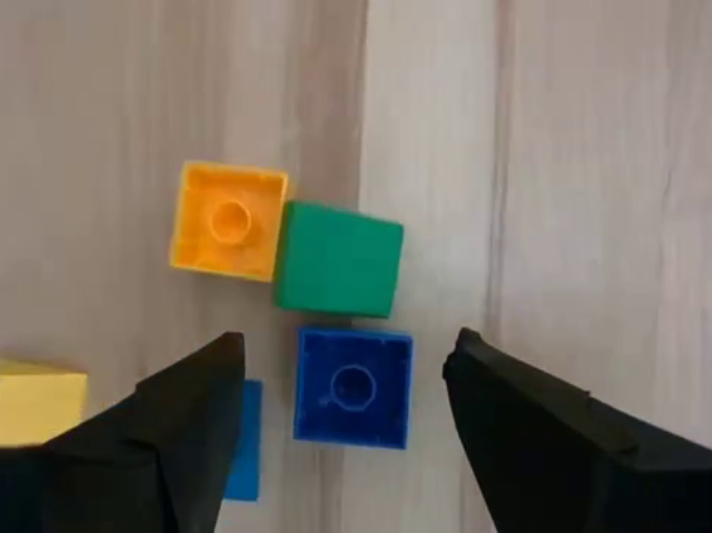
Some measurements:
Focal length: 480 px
Q: Which side should I shove the orange square studded block at (230, 221) from, left or right, so it slides out of the frame across the closer side edge?
Options: right | left
A: right
Q: Measured horizontally, which is nearer the right border of the photo: the dark blue square studded block at (352, 387) or the orange square studded block at (230, 221)?
Options: the orange square studded block | the dark blue square studded block
A: the dark blue square studded block
Q: If the picture were mirrored top-to-bottom, would the yellow block at (36, 402) then sit nearer the bottom edge than the plain green cube at (340, 258)?
Options: no | yes
A: no
Q: Suppose a camera move to centre the lighter blue block at (248, 459) is too small. Which side of centre will the lighter blue block at (248, 459) still be on, right or left?
Options: left | right
A: left
Q: If you slide a card upward over the picture from the bottom, which of the plain green cube at (340, 258) or the yellow block at (36, 402) disappears sooner?
Options: the yellow block | the plain green cube
A: the yellow block
Q: Which would be the incorrect pick if the instruction was 'take the one on the right in this view', the dark blue square studded block at (352, 387) or the yellow block at (36, 402)?
Options: the dark blue square studded block | the yellow block
A: the yellow block
